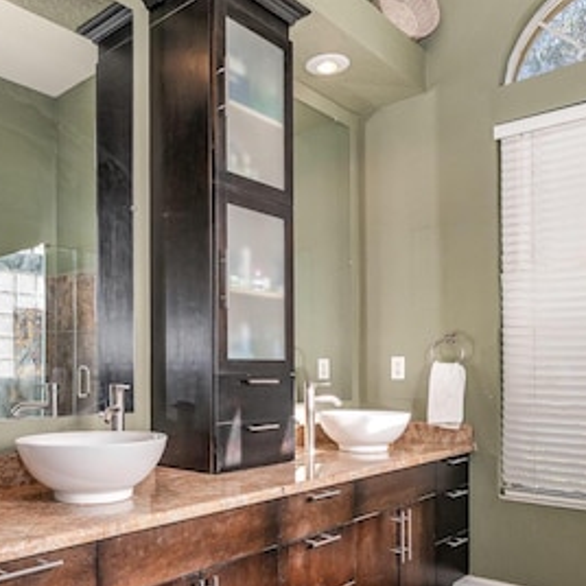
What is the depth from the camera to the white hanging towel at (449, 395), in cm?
311.5
